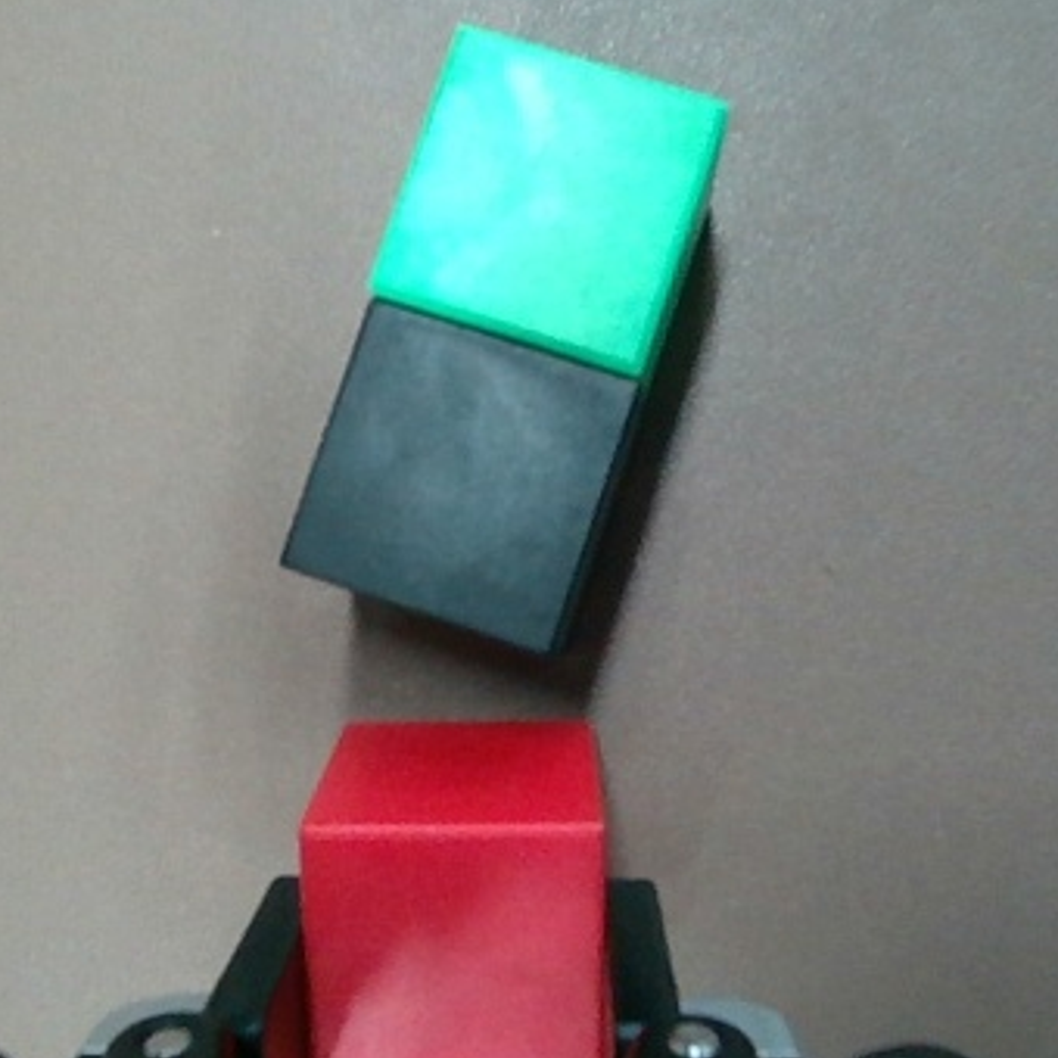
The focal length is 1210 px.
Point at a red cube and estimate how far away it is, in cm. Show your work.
Location: (455, 903)
Edge pixels: (303, 910), (602, 910)
Size in pixels = 602 - 303 = 299 px
Actual size: about 3.4 cm
Distance = focal length * actual size / size in pixels = 1210 * 3.4 / 299 = 13.8 cm
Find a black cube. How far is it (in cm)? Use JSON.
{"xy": [465, 474], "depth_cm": 15.3}
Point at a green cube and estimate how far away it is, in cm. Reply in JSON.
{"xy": [555, 200], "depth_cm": 15.3}
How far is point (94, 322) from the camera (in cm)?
19.2
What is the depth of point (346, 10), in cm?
19.1
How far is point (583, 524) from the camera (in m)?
0.152
